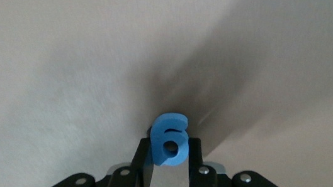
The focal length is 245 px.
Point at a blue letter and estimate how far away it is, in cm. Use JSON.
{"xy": [170, 138], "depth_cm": 14.9}
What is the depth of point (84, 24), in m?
0.146
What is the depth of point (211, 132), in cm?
16.1
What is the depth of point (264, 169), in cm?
16.7
